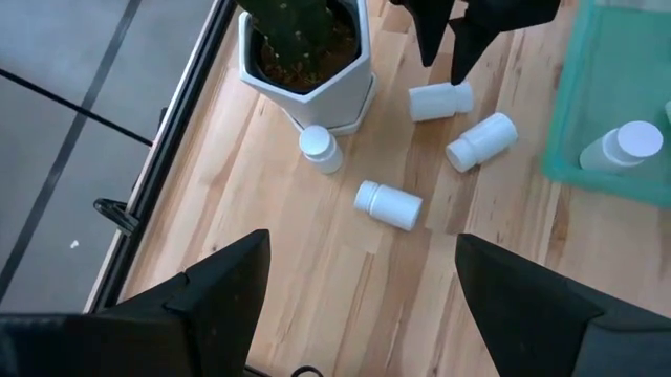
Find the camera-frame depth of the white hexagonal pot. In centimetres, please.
approximately 36.1 cm
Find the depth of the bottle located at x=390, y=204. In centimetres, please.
approximately 37.7 cm
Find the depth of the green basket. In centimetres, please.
approximately 39.1 cm
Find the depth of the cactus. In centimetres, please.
approximately 27.8 cm
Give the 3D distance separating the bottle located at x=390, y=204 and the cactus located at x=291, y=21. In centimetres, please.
approximately 20.7 cm
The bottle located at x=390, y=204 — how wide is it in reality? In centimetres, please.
approximately 3.8 cm
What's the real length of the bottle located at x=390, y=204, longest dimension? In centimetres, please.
approximately 7.1 cm
